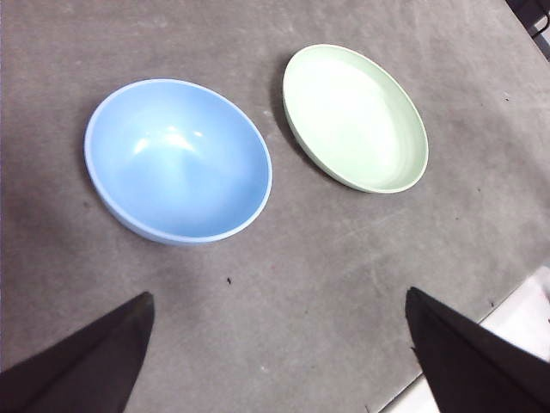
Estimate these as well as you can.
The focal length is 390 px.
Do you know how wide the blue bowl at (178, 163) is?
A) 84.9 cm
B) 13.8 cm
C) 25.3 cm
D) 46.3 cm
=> B)
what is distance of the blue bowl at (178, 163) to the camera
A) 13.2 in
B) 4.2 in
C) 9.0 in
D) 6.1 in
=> A)
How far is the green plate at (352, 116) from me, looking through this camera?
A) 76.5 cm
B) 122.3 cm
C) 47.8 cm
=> C)
